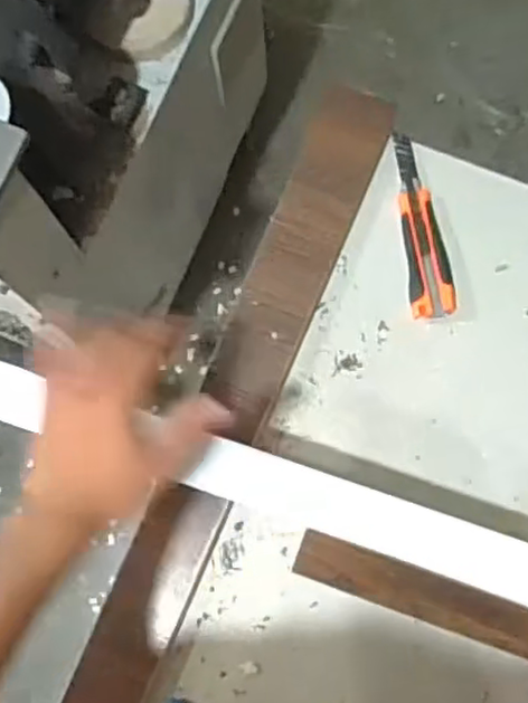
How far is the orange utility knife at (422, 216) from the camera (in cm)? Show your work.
Edge pixels: (404, 135), (435, 319)
Physical size across the line of sight: about 18.1 cm
Apparent size = sqrt((435 - 404)^2 + (319 - 135)^2) = 187 px
Focal length: about 750 px
Depth = focal length * physical size / apparent size = 750 * 18.1 / 187 = 72.6 cm
